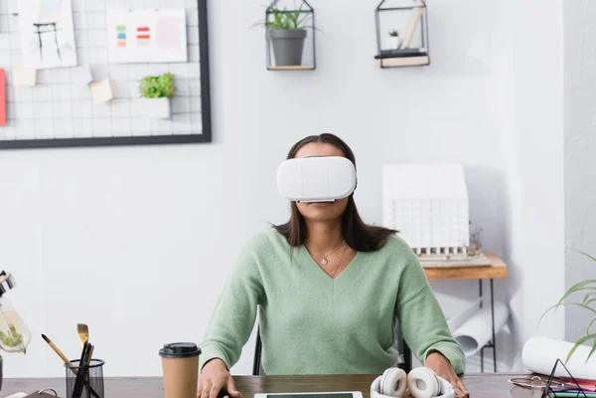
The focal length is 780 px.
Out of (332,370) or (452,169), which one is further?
(452,169)

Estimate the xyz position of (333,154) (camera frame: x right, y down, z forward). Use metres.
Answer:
(0.09, -0.11, 1.95)

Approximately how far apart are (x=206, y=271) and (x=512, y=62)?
1442mm

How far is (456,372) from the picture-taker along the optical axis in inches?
68.7

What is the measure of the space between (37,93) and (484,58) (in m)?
1.79

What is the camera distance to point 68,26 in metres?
3.13

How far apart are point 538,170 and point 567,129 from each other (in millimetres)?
286

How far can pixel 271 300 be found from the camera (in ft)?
6.46

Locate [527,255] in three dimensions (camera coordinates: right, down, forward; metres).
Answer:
(0.80, 0.19, 2.71)

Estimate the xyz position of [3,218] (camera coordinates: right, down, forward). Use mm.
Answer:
(-1210, 80, 3217)

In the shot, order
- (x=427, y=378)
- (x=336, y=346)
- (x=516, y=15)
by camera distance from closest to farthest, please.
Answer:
1. (x=427, y=378)
2. (x=336, y=346)
3. (x=516, y=15)

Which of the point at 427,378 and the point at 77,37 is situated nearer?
the point at 427,378

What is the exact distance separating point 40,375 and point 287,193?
85.0 inches

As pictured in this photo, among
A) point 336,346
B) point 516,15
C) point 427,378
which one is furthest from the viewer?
point 516,15

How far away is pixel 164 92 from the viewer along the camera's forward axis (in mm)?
3055

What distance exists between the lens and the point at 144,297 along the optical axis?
322cm

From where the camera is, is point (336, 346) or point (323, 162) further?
point (336, 346)

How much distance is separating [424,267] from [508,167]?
56 cm

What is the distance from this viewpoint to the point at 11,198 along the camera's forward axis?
10.5 feet

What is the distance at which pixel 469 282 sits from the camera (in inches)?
124

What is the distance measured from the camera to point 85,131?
3170 millimetres

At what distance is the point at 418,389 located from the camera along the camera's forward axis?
145 centimetres

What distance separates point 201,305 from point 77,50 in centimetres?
114
